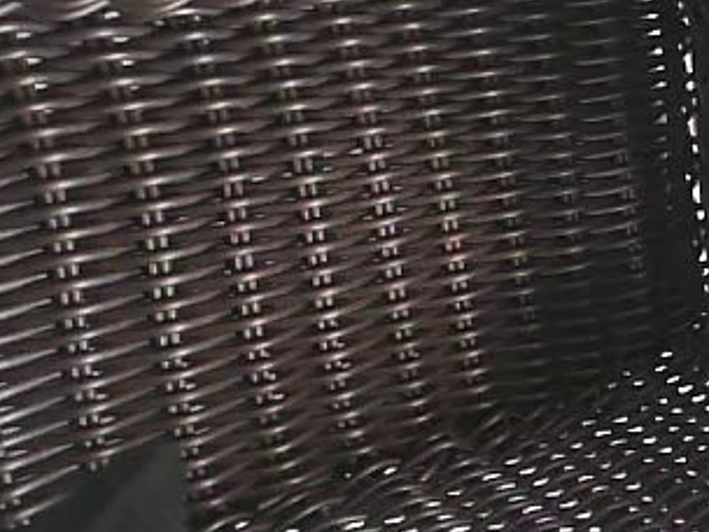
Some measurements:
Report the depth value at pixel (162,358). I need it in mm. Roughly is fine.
275 mm
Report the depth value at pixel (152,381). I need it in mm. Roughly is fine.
274 mm
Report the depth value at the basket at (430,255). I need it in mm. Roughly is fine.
308 mm
